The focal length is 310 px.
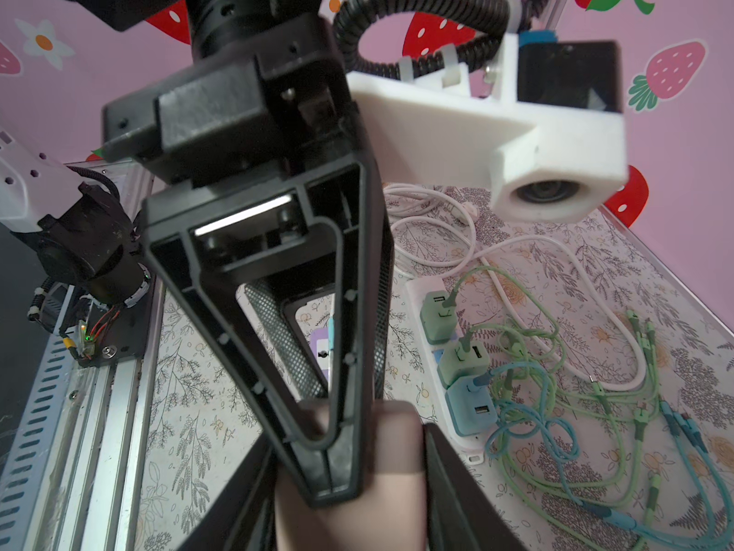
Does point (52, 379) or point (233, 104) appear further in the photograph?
point (52, 379)

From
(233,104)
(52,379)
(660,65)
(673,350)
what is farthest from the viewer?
(660,65)

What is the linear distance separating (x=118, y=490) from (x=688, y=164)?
802 millimetres

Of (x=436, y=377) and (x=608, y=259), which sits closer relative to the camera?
(x=436, y=377)

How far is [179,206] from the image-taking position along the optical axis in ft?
0.254

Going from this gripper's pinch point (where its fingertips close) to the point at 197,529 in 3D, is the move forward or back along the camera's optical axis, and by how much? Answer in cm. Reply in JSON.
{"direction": "back", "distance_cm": 3.5}

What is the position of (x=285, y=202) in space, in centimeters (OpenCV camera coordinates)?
(-2.0, -1.7, 7.4)

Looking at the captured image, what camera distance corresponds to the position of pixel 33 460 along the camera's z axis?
0.300 m

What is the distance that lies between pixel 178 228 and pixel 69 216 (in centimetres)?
31.3

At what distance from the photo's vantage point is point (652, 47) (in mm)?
475

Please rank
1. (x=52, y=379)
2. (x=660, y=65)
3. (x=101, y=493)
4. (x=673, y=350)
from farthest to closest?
(x=660, y=65) → (x=673, y=350) → (x=52, y=379) → (x=101, y=493)

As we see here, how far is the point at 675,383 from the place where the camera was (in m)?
0.387

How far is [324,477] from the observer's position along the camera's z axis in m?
0.074

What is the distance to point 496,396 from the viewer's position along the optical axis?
340 mm

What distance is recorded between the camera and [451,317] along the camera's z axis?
0.330 m

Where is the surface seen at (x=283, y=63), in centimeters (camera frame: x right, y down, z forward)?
(-1.9, -4.5, 6.9)

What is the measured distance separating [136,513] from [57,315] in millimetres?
261

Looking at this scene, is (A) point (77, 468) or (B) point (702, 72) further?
(B) point (702, 72)

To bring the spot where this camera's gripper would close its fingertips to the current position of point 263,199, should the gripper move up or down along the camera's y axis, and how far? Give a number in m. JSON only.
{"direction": "up", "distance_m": 0.067}

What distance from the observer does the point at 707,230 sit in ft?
1.509

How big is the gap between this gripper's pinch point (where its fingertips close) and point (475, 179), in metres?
0.098

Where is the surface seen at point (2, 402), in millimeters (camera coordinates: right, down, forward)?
(-411, 133, 327)

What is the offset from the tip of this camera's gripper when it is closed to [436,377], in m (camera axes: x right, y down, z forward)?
(0.080, 0.054, 0.248)

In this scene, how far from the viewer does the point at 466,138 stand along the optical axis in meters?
0.103

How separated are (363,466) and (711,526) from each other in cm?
43.6

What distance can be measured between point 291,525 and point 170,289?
65 millimetres

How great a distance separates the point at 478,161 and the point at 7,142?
1.164 ft
